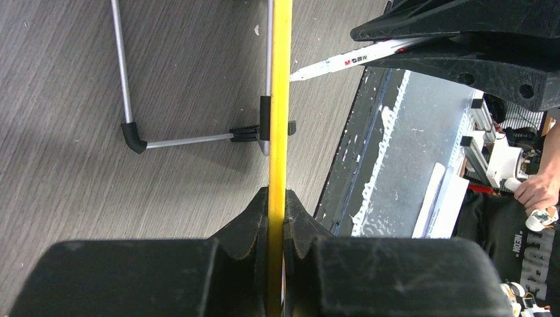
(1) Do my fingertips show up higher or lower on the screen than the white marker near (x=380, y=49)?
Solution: Lower
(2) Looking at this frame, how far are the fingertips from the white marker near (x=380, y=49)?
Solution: Roughly 11.8 centimeters
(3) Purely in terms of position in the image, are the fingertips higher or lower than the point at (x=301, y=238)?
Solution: Higher
